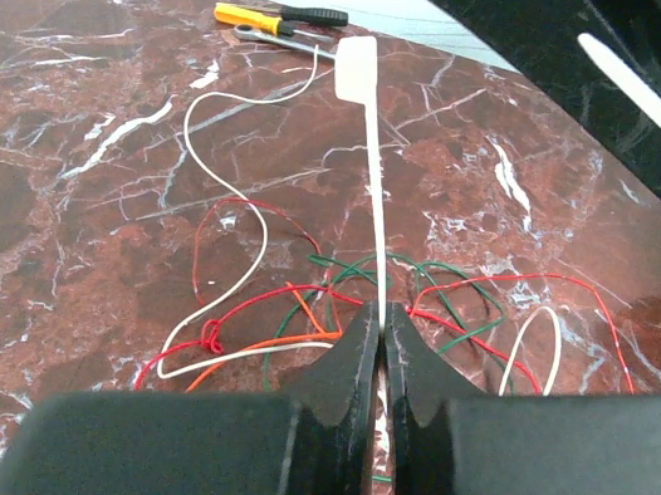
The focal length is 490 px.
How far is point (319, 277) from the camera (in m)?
0.299
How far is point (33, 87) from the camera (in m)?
0.382
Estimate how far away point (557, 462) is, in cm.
3.2
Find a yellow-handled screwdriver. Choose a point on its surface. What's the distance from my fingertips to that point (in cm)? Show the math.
Where the fingertips would meet: pixel (362, 310), depth ≈ 15.0 cm
Yellow-handled screwdriver: pixel (229, 14), depth ≈ 50.3 cm
Forward = object depth − fingertip depth = 50.3 − 15.0 = 35.3 cm
Right of the fingertips ≈ -15.3 cm
Down from the fingertips ≈ -26.2 cm
Distance = √(forward² + right² + down²) = √(35.3² + (-15.3)² + (-26.2)²) = 46.5 cm
